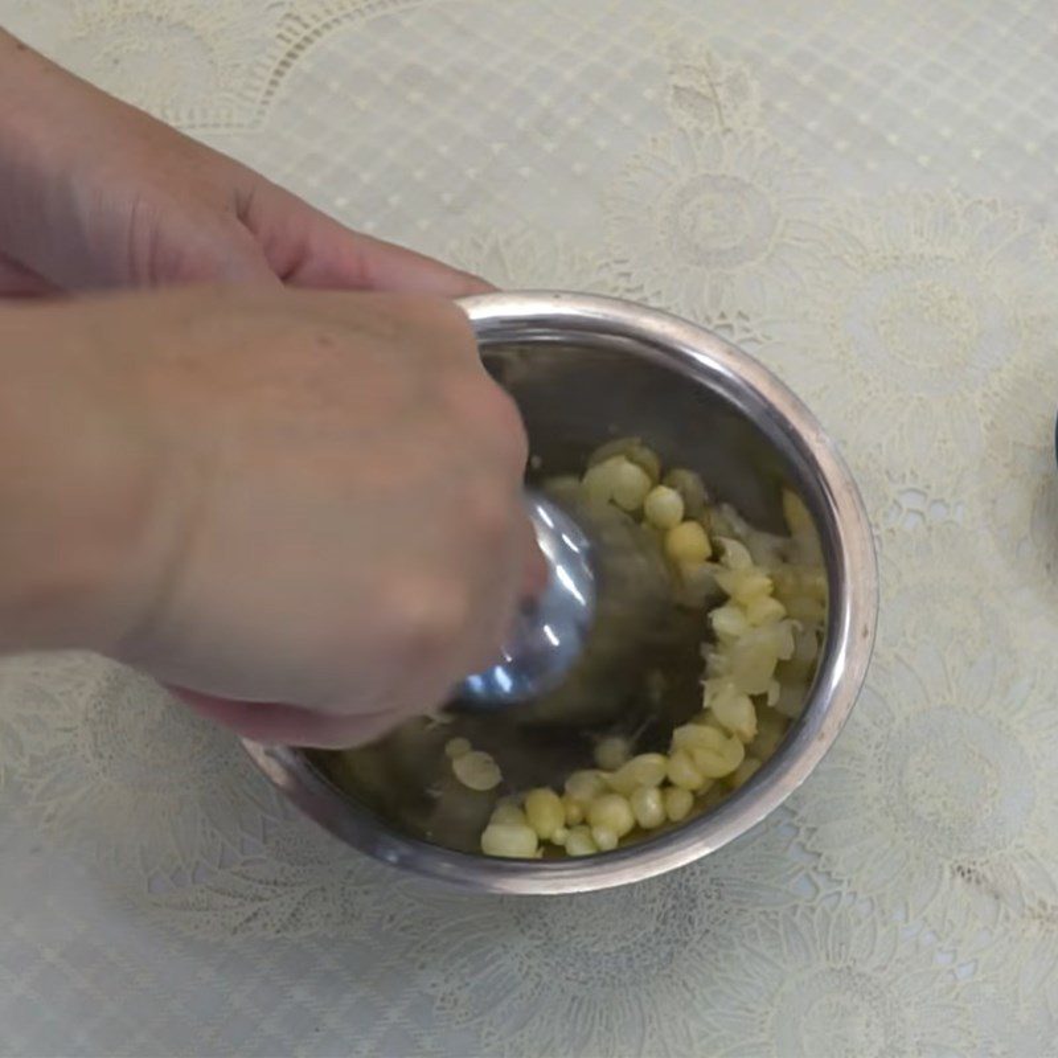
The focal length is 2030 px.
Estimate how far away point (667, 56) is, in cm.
67.7
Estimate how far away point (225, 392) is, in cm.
38.9
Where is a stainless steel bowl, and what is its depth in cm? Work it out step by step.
Position in the image: (738, 462)
Edge pixels: (548, 890), (712, 335)
Size in pixels = sqrt((712 - 548)^2 + (890 - 335)^2) = 579 px
Actual size: about 16.0 cm
Depth = focal length * actual size / size in pixels = 2030 * 16.0 / 579 = 56.1 cm
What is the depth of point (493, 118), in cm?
67.0
